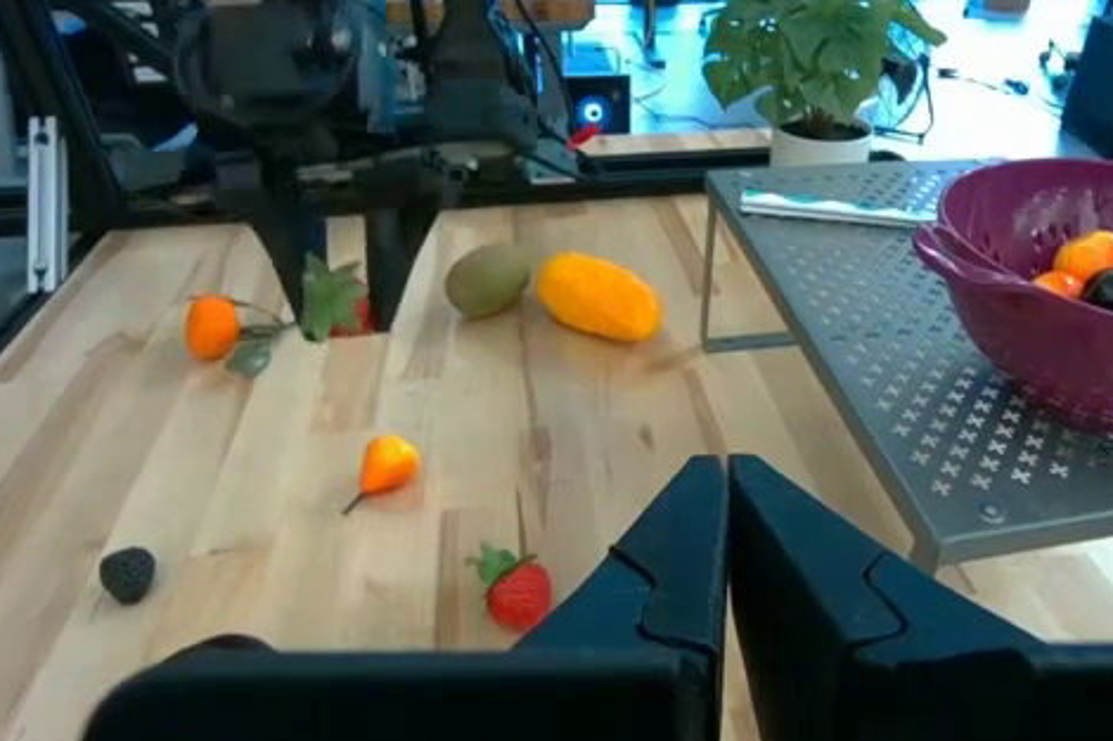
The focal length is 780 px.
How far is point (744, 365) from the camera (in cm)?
56.0
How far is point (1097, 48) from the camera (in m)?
3.166
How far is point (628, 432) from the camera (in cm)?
49.9
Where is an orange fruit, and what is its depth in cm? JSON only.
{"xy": [209, 313], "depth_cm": 54.0}
